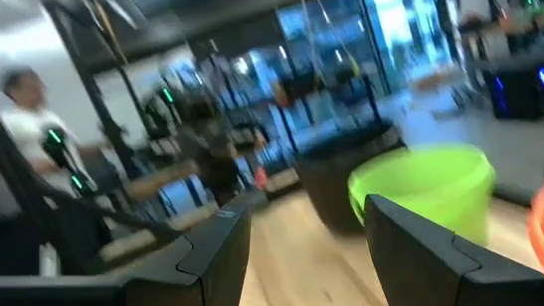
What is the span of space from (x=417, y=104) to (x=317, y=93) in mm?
1431

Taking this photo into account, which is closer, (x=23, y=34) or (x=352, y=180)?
(x=352, y=180)

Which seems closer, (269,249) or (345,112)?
(269,249)

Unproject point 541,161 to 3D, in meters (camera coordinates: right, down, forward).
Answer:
(1.810, 0.056, 2.077)

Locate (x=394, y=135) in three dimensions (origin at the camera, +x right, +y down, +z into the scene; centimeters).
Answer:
(17.5, -2.5, 45.6)

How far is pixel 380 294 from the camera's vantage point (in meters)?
0.36

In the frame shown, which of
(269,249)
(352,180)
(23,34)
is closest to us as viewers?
(352,180)

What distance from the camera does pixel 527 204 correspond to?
0.41m

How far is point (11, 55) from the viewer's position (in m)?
3.35

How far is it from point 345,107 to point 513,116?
2.20m

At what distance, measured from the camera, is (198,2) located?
4794 mm

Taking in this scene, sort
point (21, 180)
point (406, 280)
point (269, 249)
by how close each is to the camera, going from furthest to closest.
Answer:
point (21, 180) > point (269, 249) > point (406, 280)

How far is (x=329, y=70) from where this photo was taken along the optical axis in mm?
4670

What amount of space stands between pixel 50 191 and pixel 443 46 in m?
4.92

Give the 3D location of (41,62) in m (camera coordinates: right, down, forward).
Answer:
(-2.361, -0.932, 3.399)

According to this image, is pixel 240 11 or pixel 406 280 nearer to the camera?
pixel 406 280

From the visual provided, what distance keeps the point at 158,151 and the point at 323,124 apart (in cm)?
425.7

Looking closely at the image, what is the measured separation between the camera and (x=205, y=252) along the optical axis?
6.7 centimetres

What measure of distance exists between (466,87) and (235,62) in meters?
3.00

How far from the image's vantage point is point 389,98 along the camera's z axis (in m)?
4.64

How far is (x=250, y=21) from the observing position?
476.2 centimetres

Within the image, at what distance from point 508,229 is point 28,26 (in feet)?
14.10

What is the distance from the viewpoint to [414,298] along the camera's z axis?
7.4 cm
